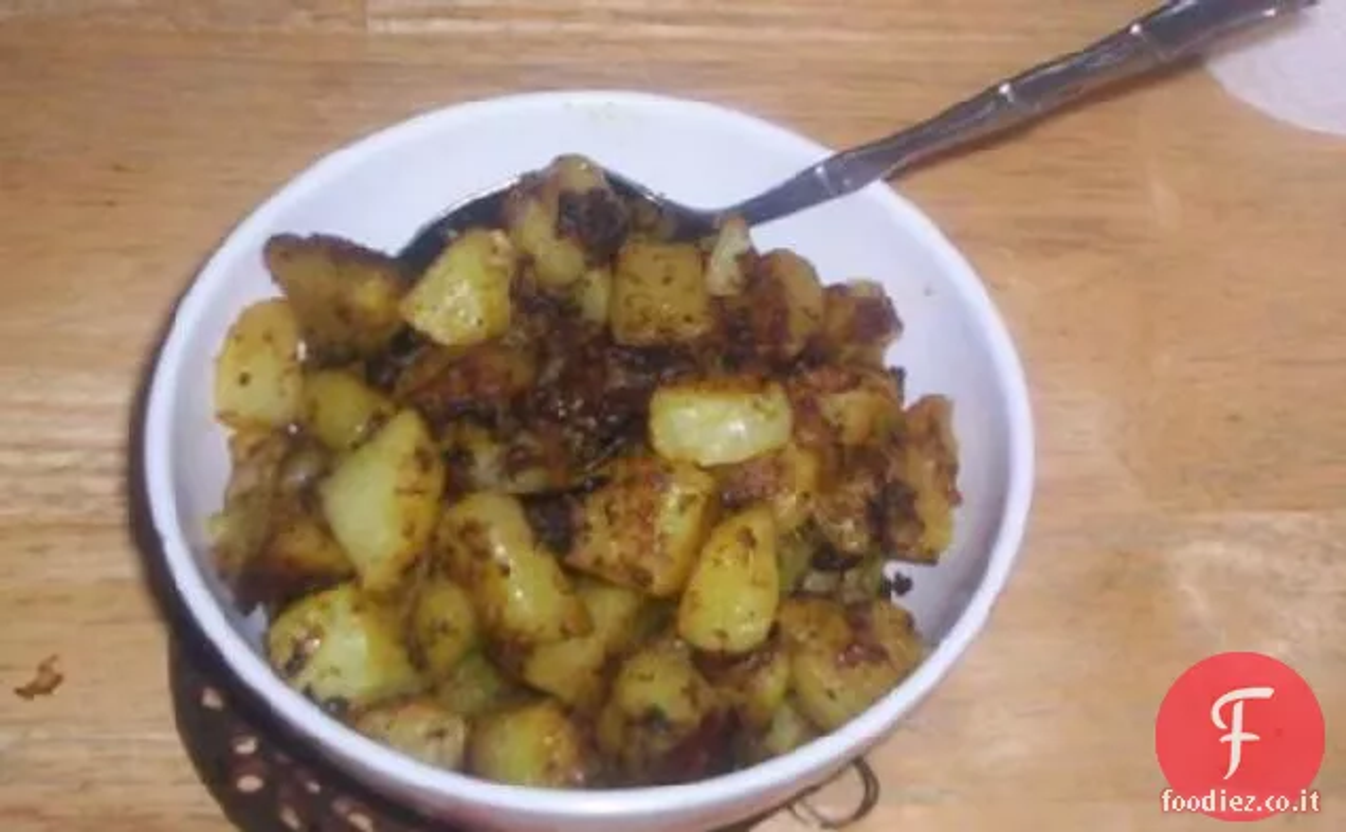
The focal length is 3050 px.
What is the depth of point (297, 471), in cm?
52.3
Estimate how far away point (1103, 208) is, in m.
0.65
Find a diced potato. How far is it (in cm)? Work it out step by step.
Location: (386, 500)
Opposite edges: (365, 587), (407, 411)
Size in the image = √((407 − 365)² + (587 − 411)²) = 181 px
Real size ≈ 3.0 cm
Distance from the camera = focal length × real size ÷ size in the image = 3050 × 3.0 ÷ 181 = 50.6 cm
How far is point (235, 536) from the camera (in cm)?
51.8
